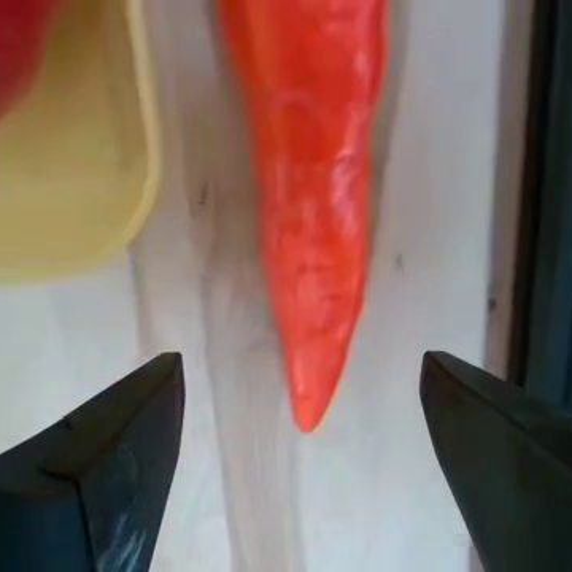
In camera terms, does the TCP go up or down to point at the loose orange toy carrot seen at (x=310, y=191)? Up, in the image.
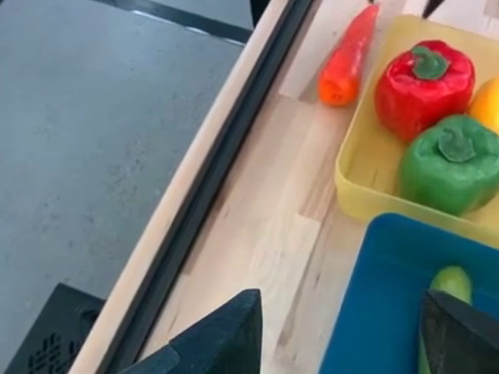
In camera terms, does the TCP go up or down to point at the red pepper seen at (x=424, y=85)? Up, in the image.
